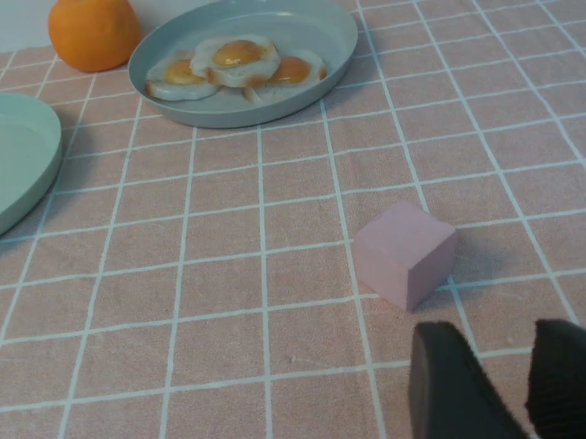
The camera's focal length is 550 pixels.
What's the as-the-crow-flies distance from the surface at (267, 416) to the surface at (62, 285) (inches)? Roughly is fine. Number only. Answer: 7
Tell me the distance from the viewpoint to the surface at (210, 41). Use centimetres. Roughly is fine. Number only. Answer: 55
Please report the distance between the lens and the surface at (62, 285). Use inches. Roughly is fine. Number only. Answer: 15
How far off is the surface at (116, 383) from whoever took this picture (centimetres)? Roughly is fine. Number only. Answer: 31
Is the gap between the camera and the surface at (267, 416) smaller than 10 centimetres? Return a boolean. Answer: false
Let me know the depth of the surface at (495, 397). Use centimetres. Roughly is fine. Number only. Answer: 9
